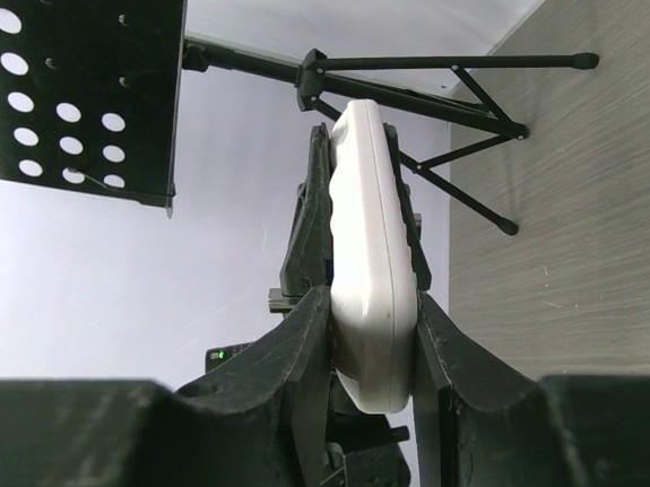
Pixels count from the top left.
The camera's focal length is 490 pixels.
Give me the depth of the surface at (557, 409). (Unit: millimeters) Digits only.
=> 34
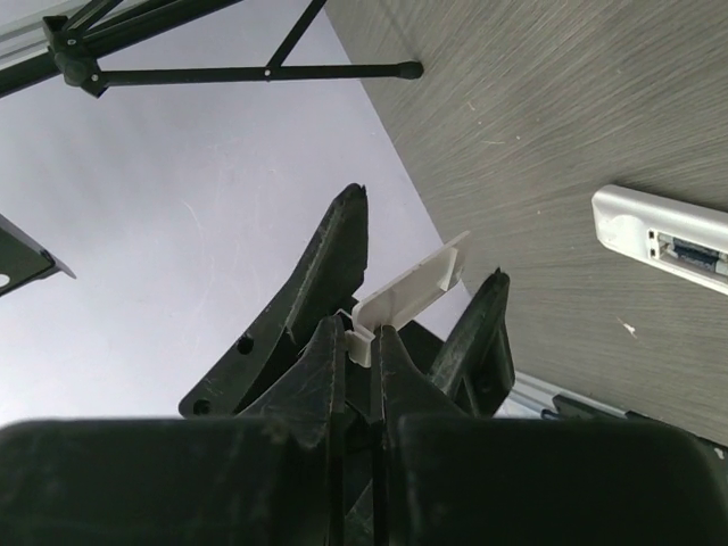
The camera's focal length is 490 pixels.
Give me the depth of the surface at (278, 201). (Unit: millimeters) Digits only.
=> 742
